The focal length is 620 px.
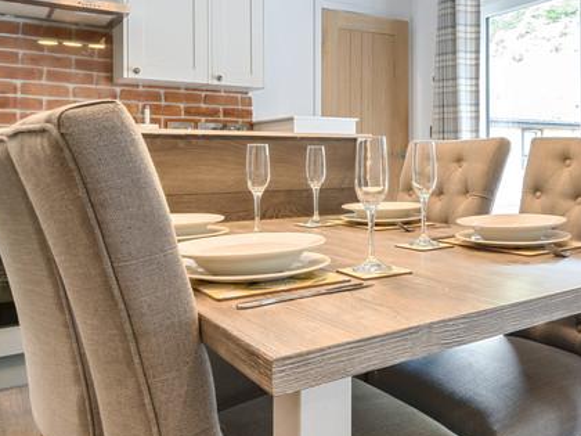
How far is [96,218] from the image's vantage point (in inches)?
31.0

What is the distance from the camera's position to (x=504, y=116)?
3.98 metres

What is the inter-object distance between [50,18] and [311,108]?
1664 mm

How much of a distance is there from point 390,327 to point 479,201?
1250 millimetres

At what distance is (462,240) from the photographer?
1.41 meters

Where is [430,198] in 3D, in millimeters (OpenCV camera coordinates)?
(502, -68, 2130)

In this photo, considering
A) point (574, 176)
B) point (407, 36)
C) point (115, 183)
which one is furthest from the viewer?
point (407, 36)

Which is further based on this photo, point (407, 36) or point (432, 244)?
point (407, 36)

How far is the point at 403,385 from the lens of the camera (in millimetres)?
1377

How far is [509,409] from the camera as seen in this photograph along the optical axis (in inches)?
46.5

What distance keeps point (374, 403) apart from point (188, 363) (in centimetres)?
47

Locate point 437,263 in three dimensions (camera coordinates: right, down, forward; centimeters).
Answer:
(29, 9, 119)

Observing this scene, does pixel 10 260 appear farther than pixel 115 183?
Yes

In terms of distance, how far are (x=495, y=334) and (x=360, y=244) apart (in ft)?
2.16

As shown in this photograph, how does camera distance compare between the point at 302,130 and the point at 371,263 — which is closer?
the point at 371,263

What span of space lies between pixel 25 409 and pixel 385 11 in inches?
134

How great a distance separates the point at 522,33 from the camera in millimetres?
3778

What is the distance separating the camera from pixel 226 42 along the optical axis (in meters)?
3.98

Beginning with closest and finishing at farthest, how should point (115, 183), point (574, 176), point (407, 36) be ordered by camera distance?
point (115, 183) < point (574, 176) < point (407, 36)

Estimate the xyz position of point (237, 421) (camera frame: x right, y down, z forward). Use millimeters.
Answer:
(-81, 366, 1208)

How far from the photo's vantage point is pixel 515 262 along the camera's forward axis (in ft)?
3.81

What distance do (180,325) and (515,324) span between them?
1.48 ft

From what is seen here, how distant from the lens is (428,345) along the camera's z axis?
31.0 inches
